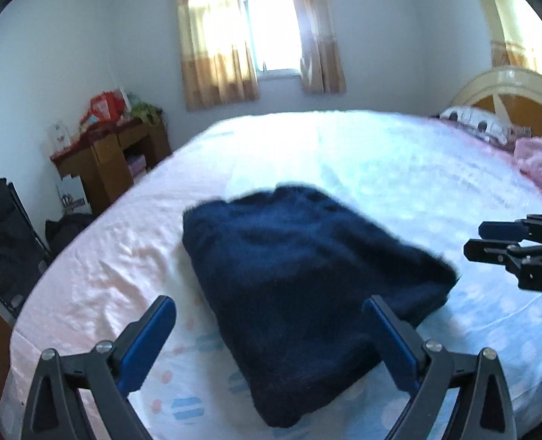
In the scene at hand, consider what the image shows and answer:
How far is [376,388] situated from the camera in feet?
0.47

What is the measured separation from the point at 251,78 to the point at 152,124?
41.82 inches

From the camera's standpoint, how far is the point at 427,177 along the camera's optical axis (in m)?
0.48

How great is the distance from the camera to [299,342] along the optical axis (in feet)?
0.53

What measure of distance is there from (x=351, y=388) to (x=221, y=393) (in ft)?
0.38

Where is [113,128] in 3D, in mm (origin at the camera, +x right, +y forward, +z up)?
(-1256, 1411, 755)

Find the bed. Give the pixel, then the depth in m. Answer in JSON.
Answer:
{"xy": [311, 152], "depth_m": 0.668}

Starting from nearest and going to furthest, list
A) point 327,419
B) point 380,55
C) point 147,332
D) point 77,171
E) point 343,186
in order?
point 147,332 < point 327,419 < point 343,186 < point 77,171 < point 380,55

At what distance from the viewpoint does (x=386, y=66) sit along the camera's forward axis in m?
1.68

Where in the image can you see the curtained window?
[270, 24]

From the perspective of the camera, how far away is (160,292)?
26.8 cm

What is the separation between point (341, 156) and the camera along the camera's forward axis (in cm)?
62.0

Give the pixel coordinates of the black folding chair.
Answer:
(2, 235)

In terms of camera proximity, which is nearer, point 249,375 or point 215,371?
point 249,375

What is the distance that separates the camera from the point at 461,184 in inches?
17.27

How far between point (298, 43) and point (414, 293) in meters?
2.21

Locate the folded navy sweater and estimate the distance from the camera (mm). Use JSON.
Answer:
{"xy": [304, 276], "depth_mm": 209}

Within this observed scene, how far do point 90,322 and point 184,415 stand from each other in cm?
19.5

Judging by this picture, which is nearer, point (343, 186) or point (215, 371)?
point (215, 371)

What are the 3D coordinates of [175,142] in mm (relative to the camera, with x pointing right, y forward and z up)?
(-1048, 2267, 867)

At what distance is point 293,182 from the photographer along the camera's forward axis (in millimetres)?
503

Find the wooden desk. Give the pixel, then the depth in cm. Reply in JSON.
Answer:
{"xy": [111, 156], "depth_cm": 142.9}
